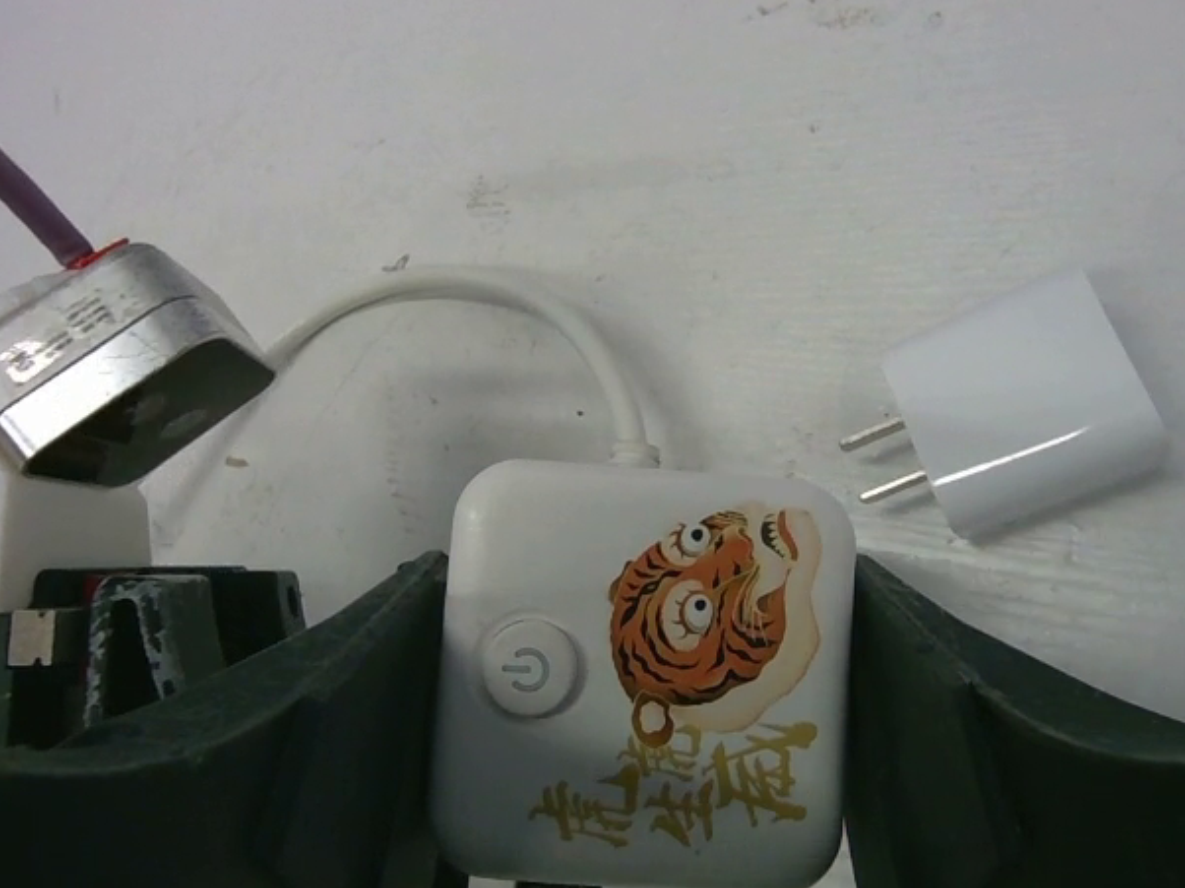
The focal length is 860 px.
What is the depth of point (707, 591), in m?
0.109
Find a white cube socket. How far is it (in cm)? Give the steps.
Position in the image: (1032, 426)
Edges: (953, 319), (1035, 515)
Apparent span = √((1035 - 953)² + (515 - 319)²) = 212 px
True span ≈ 4.2 cm
Distance from the camera = focal length · true span / apparent span = 860 · 4.2 / 212 = 17.0 cm
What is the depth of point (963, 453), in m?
0.164
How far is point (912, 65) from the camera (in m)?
0.215
